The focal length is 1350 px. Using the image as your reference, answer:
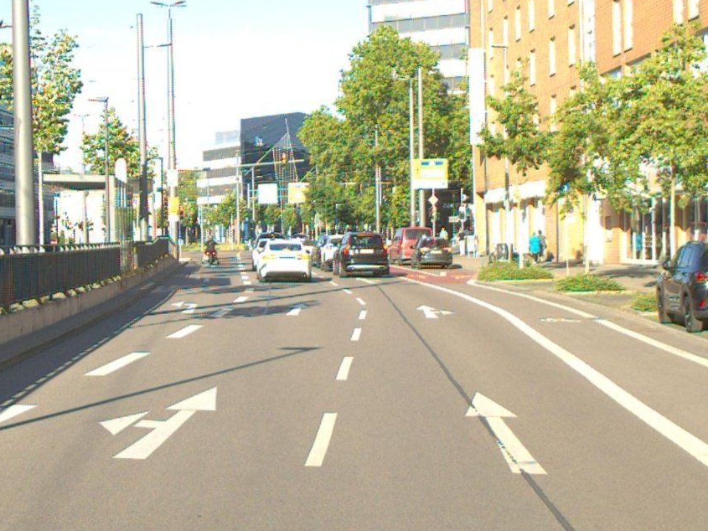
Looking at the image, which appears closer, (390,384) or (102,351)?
(390,384)

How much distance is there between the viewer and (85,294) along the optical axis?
2722 centimetres

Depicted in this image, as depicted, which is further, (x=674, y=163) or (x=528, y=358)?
(x=674, y=163)

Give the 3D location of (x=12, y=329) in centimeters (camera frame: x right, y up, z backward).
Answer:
(-493, -89, -1921)

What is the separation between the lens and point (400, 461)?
1050 cm

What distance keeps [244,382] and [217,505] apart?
7.49 meters

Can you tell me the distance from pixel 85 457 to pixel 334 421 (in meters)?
3.09

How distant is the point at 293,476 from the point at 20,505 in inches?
83.7

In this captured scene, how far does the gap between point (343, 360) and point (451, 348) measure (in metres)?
2.65

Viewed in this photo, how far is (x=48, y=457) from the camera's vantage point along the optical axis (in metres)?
10.2

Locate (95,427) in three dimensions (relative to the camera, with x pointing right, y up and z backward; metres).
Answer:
(-2.31, -1.39, -11.97)

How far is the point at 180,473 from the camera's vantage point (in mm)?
9707

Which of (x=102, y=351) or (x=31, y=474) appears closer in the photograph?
(x=31, y=474)

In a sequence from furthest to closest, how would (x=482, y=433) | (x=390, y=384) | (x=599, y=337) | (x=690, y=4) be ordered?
(x=690, y=4), (x=599, y=337), (x=390, y=384), (x=482, y=433)

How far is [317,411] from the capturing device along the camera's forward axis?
44.2 ft

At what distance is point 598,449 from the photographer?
11474 millimetres

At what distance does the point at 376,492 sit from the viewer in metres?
9.18

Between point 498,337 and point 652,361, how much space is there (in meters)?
4.82

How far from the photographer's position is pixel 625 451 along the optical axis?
1137 cm

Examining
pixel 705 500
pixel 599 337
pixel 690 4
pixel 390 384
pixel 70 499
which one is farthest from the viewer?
pixel 690 4

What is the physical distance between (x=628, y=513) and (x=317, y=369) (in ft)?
30.1

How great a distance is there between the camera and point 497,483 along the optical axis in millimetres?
9714

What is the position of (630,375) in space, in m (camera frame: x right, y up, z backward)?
(3.46, -1.32, -17.64)
